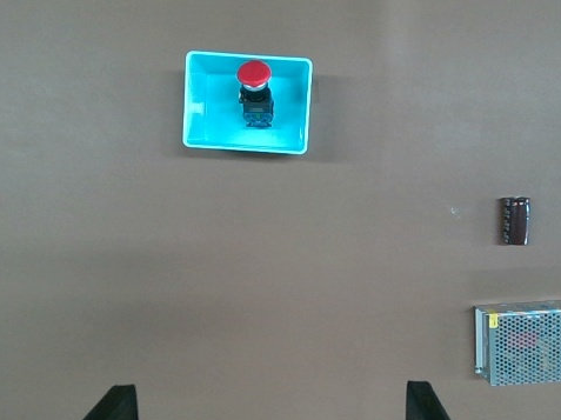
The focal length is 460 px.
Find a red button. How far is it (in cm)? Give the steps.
Position in the image: (254, 74)
Edges: (238, 73), (271, 73)
Size in pixels = 271 − 238 = 33 px
Real size ≈ 3.7 cm
Depth = focal length × real size / size in pixels = 460 × 3.7 / 33 = 51.6 cm
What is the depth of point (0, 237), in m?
0.60
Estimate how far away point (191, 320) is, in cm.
61.8
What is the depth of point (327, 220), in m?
0.60
